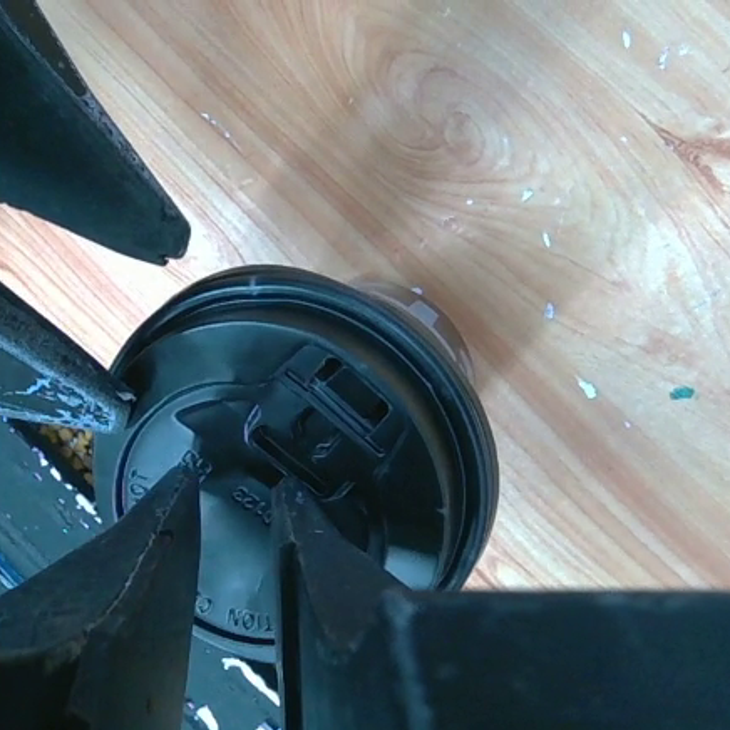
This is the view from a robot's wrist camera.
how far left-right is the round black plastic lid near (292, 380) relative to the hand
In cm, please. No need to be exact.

1 cm right to line up with the round black plastic lid near (292, 380).

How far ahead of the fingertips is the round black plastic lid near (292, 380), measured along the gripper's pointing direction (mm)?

9 mm ahead.

